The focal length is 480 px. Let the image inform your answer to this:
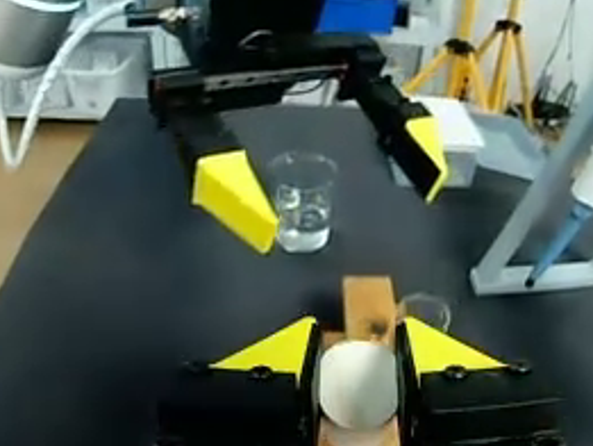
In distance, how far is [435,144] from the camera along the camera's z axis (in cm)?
22.8

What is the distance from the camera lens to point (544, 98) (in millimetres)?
2434

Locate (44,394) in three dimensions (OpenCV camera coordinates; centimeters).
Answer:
(-21.1, 14.7, 34.1)

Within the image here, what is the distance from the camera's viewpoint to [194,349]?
394 millimetres

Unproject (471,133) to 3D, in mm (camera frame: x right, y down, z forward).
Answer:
(217, -110, 562)

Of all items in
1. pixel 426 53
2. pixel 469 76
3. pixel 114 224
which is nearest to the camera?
pixel 114 224

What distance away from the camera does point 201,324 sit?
0.42 metres

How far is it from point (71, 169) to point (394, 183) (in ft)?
1.37

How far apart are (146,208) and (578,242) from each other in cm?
50.7

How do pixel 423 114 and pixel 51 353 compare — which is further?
pixel 51 353

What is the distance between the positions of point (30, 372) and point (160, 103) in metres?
0.29

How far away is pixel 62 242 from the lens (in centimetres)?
47.8

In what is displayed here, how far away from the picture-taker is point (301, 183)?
48.4 cm

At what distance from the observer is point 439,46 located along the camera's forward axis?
1848 mm

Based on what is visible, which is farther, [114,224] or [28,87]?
[28,87]

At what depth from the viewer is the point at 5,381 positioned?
13.50 inches

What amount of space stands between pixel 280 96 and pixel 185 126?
7.9cm
